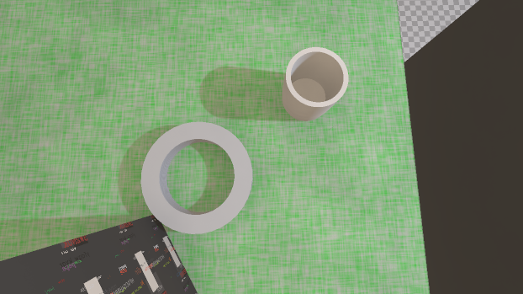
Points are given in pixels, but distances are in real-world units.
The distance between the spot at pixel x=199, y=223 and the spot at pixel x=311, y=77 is 0.20 meters.
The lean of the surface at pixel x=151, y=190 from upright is 90°.
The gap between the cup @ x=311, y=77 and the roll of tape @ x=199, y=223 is 0.06 meters.
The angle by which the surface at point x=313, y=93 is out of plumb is 90°.
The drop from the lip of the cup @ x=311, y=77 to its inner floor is 0.06 meters.
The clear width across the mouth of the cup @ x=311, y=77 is 0.05 meters.
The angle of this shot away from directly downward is 7°.
